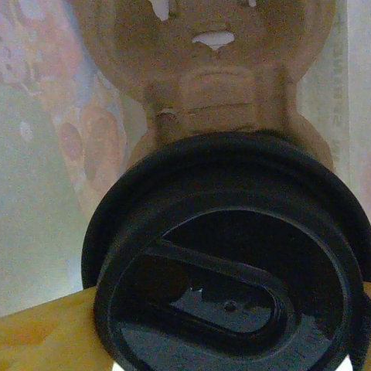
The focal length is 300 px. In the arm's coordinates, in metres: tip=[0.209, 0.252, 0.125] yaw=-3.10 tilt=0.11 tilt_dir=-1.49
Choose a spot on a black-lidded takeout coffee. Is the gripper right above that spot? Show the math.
Black-lidded takeout coffee: at (227, 259)
Going straight down, the gripper lands at: (232, 301)
Offset right in the picture ≈ -0.001 m
Offset up in the picture ≈ 0.022 m
Picture right, in the arm's axes = (cos(yaw), sin(yaw)) = (cos(-3.10), sin(-3.10)) = (-0.999, -0.042)
Picture up, in the arm's axes = (-sin(yaw), cos(yaw)) = (0.042, -0.999)
Move = offset right · picture right + offset up · picture up = -0.001 · (-0.999, -0.042) + 0.022 · (0.042, -0.999) = (0.002, -0.022) m
New position = tip + move = (0.209, 0.252) + (0.002, -0.022) = (0.211, 0.230) m
Length of the move = √(0.002² + (-0.022)²) = 0.022 m
Lined up (within 0.02 m)? 0.022 ≥ 0.02, so no
